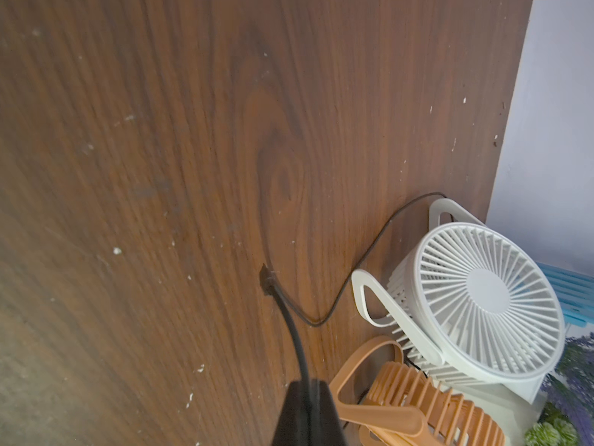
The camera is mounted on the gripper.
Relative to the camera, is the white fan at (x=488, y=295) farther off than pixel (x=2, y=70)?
Yes
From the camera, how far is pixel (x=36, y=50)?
It's 9.9 centimeters away.
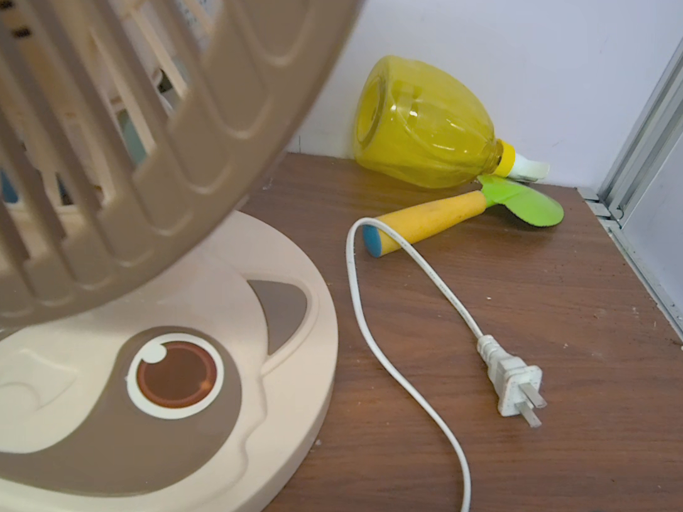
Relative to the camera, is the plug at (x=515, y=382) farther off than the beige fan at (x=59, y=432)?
Yes
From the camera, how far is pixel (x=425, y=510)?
It's 17.6 centimeters away.
